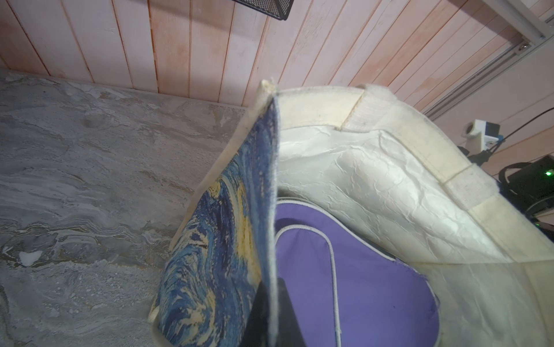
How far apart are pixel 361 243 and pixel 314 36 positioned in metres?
0.40

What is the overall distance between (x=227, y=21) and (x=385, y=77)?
0.45 m

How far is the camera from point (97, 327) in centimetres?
24.4

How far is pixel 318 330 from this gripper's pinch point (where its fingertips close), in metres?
0.14

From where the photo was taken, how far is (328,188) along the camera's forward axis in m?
0.23

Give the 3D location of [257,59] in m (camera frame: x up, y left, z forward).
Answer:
(0.245, 0.034, 0.431)

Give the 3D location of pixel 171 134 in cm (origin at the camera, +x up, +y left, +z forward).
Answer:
(8.3, 20.6, 39.6)

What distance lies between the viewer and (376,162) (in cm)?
17.5

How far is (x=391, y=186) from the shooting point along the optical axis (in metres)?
0.19

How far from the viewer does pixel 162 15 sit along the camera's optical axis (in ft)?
1.09

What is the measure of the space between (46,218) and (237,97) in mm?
408

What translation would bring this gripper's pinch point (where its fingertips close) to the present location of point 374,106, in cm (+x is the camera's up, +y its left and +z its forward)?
(9.4, -6.8, 3.4)

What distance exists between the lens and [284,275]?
197mm

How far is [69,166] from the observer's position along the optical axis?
0.31 m

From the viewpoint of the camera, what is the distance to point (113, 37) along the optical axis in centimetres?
34.5

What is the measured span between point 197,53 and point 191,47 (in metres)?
0.01

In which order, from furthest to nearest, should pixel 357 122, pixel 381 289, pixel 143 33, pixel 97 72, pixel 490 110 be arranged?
pixel 490 110, pixel 97 72, pixel 143 33, pixel 381 289, pixel 357 122

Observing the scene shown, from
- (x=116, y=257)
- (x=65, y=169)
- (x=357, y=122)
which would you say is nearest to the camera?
(x=357, y=122)

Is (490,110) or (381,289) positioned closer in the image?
(381,289)

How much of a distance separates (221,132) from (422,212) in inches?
15.22

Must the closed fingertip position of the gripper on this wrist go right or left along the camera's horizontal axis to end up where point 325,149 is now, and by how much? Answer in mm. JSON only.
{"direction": "right", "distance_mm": 45}

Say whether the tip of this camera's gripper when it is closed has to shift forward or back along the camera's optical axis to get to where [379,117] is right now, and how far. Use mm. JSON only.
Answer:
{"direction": "forward", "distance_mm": 42}

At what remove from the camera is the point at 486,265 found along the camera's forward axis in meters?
0.20

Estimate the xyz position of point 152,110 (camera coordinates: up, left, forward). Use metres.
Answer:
(0.131, 0.250, 0.405)

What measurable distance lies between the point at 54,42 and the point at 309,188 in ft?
1.59

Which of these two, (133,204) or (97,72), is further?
(97,72)

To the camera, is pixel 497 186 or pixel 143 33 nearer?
pixel 497 186
